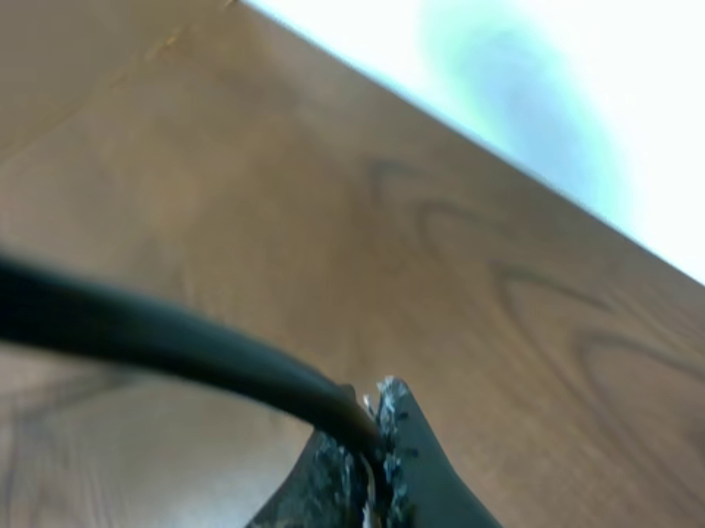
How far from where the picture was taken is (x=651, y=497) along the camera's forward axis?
0.325 meters

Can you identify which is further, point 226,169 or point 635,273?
point 226,169

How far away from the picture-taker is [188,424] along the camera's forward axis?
45.5 centimetres

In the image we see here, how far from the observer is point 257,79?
707mm

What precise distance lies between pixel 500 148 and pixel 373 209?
0.488 ft

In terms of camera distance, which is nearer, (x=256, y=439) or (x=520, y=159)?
(x=256, y=439)

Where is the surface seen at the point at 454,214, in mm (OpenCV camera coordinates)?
(105, -51, 489)

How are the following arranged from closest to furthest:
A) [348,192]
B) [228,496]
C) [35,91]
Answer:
[228,496] < [348,192] < [35,91]

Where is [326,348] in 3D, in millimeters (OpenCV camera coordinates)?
(-24, 80, 454)

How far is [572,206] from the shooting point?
1.492 feet

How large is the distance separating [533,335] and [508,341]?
0.84 inches

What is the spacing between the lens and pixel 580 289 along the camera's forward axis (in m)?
0.412

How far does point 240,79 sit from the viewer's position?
28.37 inches

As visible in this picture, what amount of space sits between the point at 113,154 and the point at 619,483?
738mm

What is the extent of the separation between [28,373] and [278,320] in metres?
0.306

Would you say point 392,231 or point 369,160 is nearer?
point 392,231

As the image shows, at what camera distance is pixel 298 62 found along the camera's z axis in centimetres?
70.0

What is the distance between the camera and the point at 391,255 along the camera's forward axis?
485 mm

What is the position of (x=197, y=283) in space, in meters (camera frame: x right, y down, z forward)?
(-0.174, 0.022, 0.540)

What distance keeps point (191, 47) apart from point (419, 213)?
1.826ft

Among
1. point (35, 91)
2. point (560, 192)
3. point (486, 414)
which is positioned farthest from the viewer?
point (35, 91)

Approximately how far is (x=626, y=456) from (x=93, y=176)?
731 millimetres

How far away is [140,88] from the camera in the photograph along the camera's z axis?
78.9 centimetres
